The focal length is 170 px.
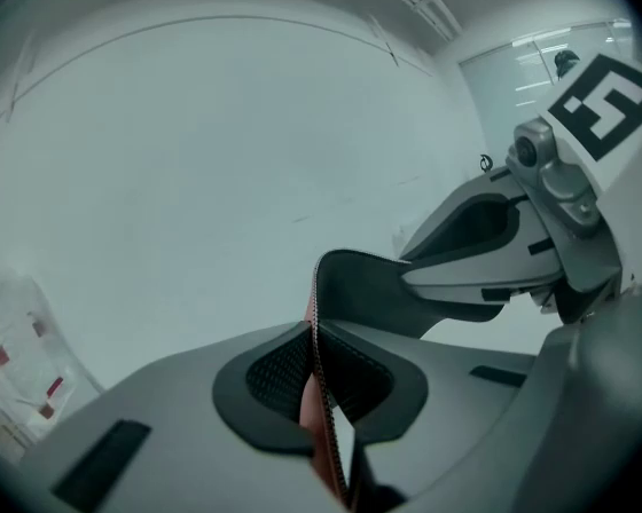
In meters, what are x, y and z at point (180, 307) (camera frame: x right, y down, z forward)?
(-0.458, 0.180, 0.464)

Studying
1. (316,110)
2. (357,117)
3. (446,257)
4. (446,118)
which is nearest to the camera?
(446,257)

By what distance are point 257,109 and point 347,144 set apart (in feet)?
1.428

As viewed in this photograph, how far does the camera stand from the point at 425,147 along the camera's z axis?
107.5 centimetres

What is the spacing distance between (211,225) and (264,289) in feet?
0.948

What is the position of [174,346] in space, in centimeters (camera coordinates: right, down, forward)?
(-50.2, 33.1, 45.9)

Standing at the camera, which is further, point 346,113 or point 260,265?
point 346,113

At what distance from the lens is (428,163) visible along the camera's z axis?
3.566 ft

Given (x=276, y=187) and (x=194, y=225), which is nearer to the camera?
(x=194, y=225)

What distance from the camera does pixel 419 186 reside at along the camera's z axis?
1034 millimetres

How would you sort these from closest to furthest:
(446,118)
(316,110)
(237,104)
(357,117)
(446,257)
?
(446,257) < (237,104) < (316,110) < (357,117) < (446,118)

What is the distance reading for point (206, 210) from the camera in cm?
47.4

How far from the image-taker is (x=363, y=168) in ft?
2.561

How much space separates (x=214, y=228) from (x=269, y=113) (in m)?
0.488

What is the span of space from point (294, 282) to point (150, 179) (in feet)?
2.031

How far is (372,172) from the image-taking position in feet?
2.661

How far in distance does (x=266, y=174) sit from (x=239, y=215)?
0.180 m

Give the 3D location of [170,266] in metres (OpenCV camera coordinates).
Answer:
(-0.473, 0.041, 0.436)

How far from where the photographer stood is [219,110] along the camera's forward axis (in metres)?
0.427

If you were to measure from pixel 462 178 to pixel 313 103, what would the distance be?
69.45 inches

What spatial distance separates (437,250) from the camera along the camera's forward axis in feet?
0.343

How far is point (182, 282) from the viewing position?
0.462 metres

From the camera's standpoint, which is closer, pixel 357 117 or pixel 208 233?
pixel 208 233
